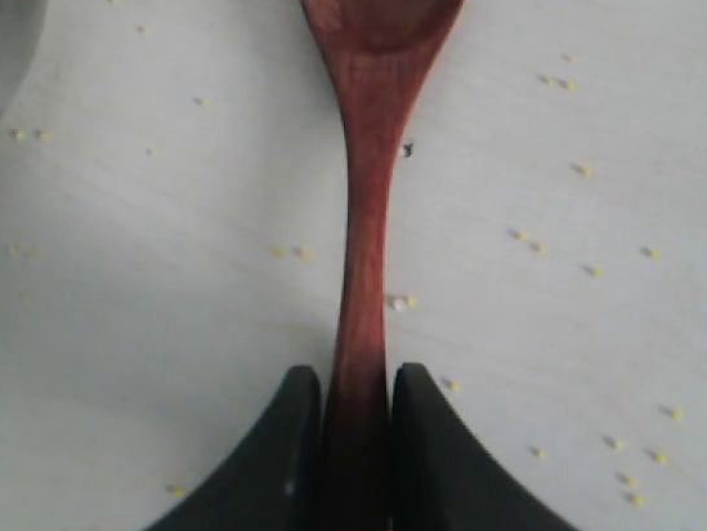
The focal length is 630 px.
the spot at <687, 353> depth value ... 12.7 centimetres.
depth reading for the spoon at <368, 130> ... 10.9 centimetres.
sensor-to-spot at <31, 438> distance ... 13.5 centimetres.
depth at the spot at <702, 221> ... 13.1 centimetres.
depth reading for the spot at <632, 239> ... 13.2 centimetres.
the spot at <308, 438> camera distance ... 9.1 centimetres.
the spot at <356, 161> depth ... 10.8 centimetres.
